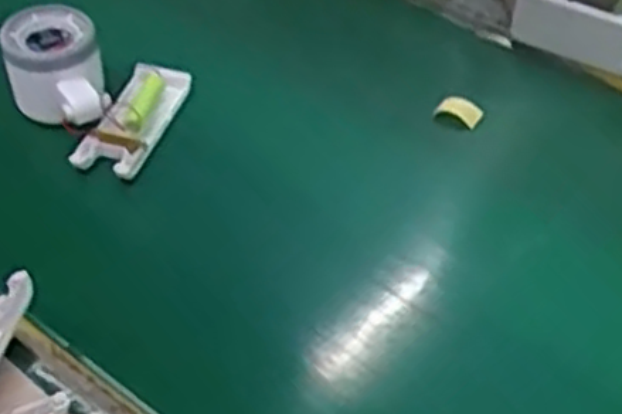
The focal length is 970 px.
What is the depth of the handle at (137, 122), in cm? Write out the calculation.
Endpoints: (162, 67), (87, 170)
Actual size ≈ 8.0 cm
Size in the image = √((162 − 87)² + (170 − 67)²) = 127 px
Depth = focal length × actual size ÷ size in the image = 970 × 8.0 ÷ 127 = 61.1 cm
